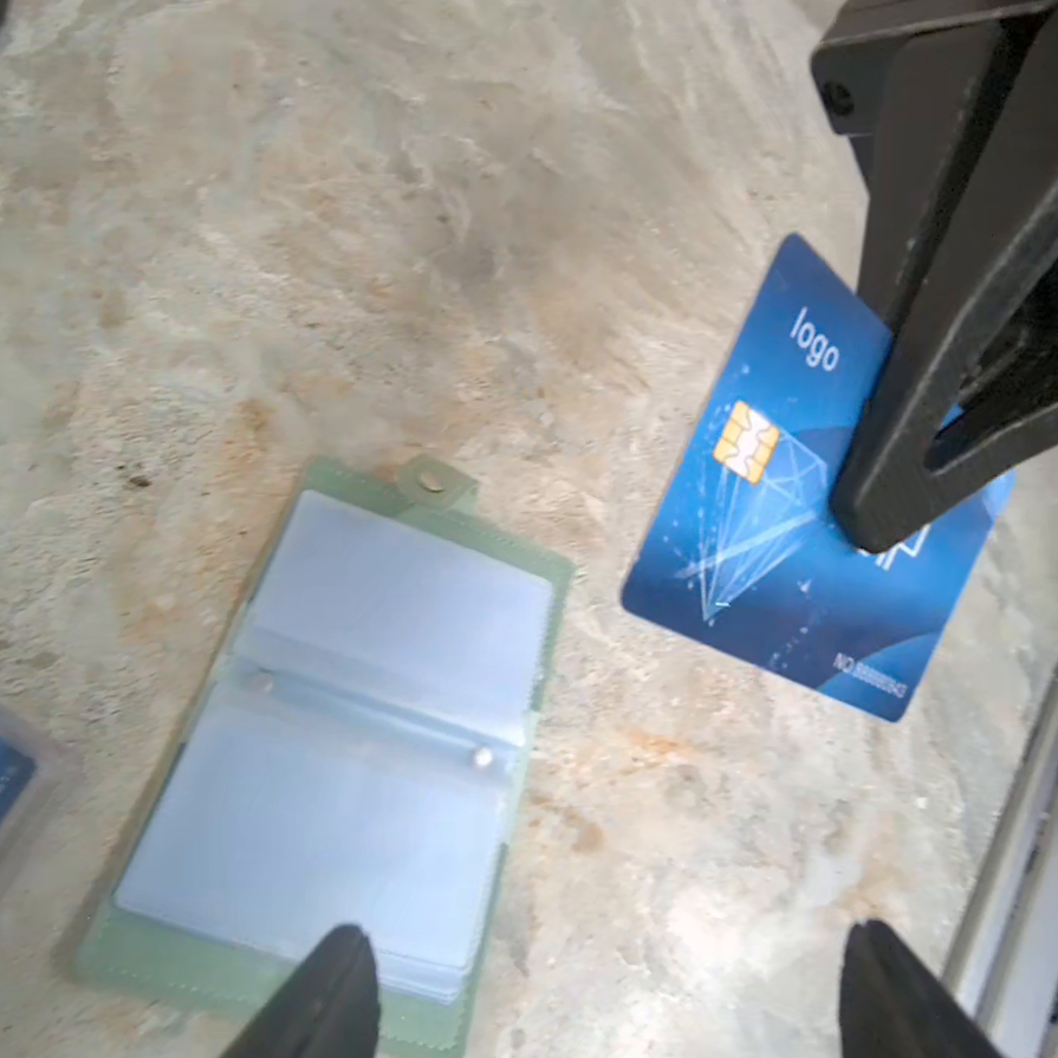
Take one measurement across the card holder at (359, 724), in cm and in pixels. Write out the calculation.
Real size ≈ 10.2 cm
Edges: (197, 707), (522, 786)
Size in pixels = √((522 - 197)² + (786 - 707)²) = 334 px
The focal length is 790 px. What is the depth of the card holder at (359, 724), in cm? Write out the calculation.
Depth = focal length · real size / size in pixels = 790 · 10.2 / 334 = 24.1 cm
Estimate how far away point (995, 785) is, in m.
0.360
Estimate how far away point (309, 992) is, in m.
0.081
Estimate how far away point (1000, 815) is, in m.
0.357
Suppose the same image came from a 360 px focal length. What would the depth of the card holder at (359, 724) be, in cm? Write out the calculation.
Depth = focal length · real size / size in pixels = 360 · 10.2 / 334 = 11.0 cm
